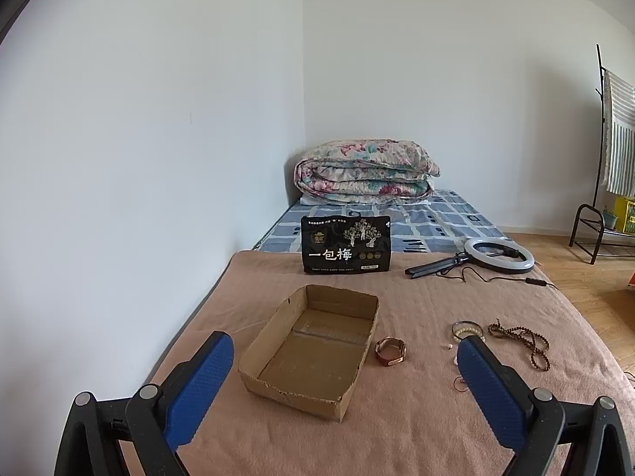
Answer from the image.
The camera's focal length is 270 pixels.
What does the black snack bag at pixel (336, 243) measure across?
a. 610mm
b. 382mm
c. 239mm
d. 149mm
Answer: d
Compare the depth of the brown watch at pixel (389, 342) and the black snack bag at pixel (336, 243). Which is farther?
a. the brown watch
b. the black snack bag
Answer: b
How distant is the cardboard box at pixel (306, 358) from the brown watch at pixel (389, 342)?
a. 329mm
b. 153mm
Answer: b
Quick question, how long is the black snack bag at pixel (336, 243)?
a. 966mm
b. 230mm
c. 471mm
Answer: b
